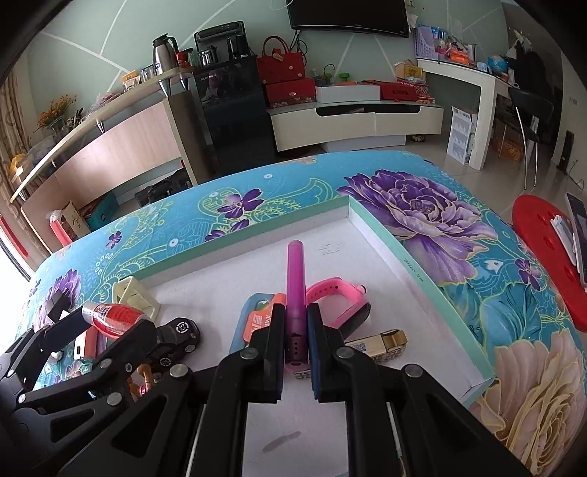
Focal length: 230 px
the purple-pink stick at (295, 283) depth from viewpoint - 126 millimetres
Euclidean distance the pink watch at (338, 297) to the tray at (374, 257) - 59 millimetres
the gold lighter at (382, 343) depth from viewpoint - 133 millimetres
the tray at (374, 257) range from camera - 211 millimetres
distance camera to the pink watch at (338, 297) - 186 millimetres
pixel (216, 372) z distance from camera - 66 millimetres
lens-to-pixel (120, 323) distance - 106 millimetres
